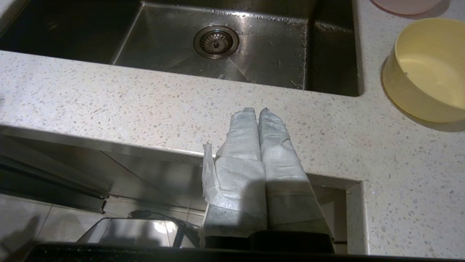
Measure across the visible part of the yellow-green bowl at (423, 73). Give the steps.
Actual size ≈ 11.4 cm
Edges: (423, 19), (423, 121)
Size in the image = 121 - 19 = 102 px
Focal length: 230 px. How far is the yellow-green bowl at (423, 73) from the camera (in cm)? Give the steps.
Distance = focal length × actual size / size in the image = 230 × 11.4 / 102 = 25.7 cm
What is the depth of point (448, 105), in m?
0.217
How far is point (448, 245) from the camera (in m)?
0.198
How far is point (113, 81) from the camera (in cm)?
28.7
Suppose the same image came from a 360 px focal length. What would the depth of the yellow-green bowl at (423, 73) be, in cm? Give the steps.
Distance = focal length × actual size / size in the image = 360 × 11.4 / 102 = 40.2 cm
